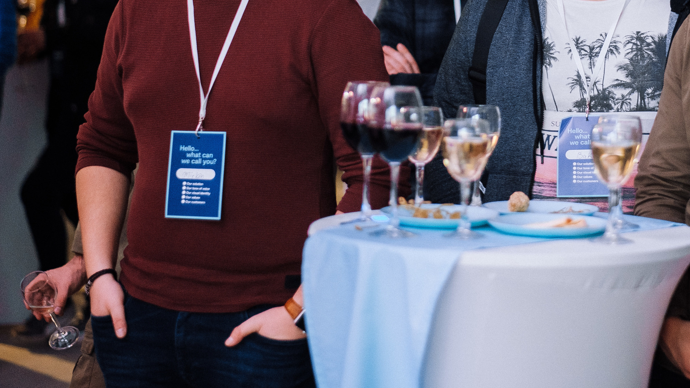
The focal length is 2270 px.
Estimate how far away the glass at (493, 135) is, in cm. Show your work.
Edges: (477, 105), (480, 204)
Real size ~ 16.4 cm
Apparent size = sqrt((480 - 477)**2 + (204 - 105)**2) = 99 px
Depth = focal length * real size / apparent size = 2270 * 16.4 / 99 = 376.0 cm
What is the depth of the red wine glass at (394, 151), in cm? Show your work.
Edges: (405, 86), (391, 237)
Real size ~ 23.2 cm
Apparent size = sqrt((405 - 391)**2 + (237 - 86)**2) = 152 px
Depth = focal length * real size / apparent size = 2270 * 23.2 / 152 = 346.5 cm
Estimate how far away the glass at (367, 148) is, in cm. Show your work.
Edges: (372, 81), (356, 220)
Real size ~ 22.4 cm
Apparent size = sqrt((372 - 356)**2 + (220 - 81)**2) = 140 px
Depth = focal length * real size / apparent size = 2270 * 22.4 / 140 = 363.2 cm
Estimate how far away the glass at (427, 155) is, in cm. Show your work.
Edges: (441, 109), (415, 204)
Real size ~ 16.0 cm
Apparent size = sqrt((441 - 415)**2 + (204 - 109)**2) = 98 px
Depth = focal length * real size / apparent size = 2270 * 16.0 / 98 = 370.6 cm
